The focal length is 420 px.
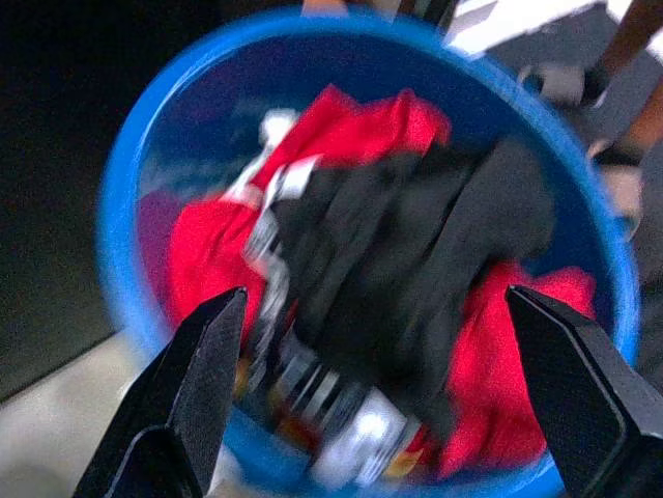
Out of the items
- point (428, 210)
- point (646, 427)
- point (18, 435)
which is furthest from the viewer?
point (18, 435)

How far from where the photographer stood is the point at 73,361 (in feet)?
2.098

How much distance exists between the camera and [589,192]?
302 millimetres

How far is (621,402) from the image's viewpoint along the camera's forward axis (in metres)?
0.069

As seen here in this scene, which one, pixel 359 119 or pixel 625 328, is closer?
pixel 625 328

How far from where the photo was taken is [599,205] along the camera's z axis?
29.7 cm

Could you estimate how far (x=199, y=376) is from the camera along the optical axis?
7.8 centimetres

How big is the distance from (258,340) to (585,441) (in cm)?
19.2

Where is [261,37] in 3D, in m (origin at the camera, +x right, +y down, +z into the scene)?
(-0.050, -0.144, 0.292)

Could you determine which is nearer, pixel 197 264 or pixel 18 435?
pixel 197 264

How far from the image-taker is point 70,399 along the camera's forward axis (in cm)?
62.7

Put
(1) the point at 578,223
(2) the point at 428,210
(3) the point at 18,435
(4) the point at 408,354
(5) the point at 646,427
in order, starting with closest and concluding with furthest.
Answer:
(5) the point at 646,427 < (4) the point at 408,354 < (2) the point at 428,210 < (1) the point at 578,223 < (3) the point at 18,435

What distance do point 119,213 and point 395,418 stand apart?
16.0 centimetres

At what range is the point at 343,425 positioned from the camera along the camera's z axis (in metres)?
0.196

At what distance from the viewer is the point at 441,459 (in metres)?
0.209

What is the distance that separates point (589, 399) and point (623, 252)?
254mm

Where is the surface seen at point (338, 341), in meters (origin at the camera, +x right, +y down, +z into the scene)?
(0.003, 0.051, 0.217)

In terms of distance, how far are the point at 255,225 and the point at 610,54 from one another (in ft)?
3.772

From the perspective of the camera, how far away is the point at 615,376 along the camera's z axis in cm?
7.4

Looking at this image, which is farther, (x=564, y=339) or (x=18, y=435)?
(x=18, y=435)

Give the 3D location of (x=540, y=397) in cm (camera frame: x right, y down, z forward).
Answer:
(4.8, 3.6, 9.6)

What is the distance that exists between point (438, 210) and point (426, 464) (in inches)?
5.20

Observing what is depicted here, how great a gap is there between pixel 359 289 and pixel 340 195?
6.2 centimetres
